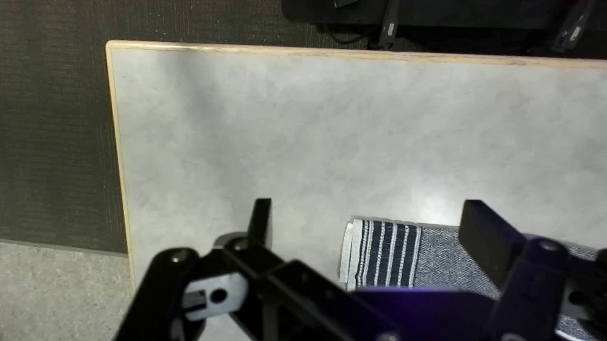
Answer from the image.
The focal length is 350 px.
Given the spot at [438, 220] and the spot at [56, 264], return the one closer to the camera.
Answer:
spot at [438, 220]
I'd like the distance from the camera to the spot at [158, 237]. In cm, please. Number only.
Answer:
64.6
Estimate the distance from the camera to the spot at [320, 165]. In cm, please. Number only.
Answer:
57.8
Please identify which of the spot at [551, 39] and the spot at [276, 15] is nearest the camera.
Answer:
spot at [551, 39]
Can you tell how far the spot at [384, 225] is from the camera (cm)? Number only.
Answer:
58.0
